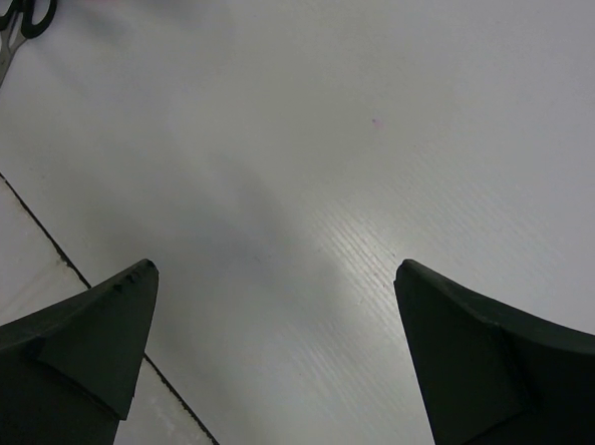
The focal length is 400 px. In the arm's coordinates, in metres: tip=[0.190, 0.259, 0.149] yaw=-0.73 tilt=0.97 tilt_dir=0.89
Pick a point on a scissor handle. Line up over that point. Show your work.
Scissor handle: pixel (0, 21)
Where the gripper would land: (291, 262)
Offset right in the picture ≈ -0.252 m
Offset up in the picture ≈ 0.212 m
Picture right, in the arm's axes = (cos(yaw), sin(yaw)) = (cos(-0.73), sin(-0.73)) = (0.745, -0.667)
Picture up, in the arm's axes = (-sin(yaw), cos(yaw)) = (0.667, 0.745)
Move = offset right * picture right + offset up * picture up = -0.252 * (0.745, -0.667) + 0.212 * (0.667, 0.745) = (-0.046, 0.326) m
Goal = tip + move = (0.190, 0.259) + (-0.046, 0.326) = (0.144, 0.585) m
Length of the move = sqrt((-0.046)^2 + 0.326^2) = 0.329 m
Lined up before the move (within 0.02 m)? 0.329 >= 0.02, so no
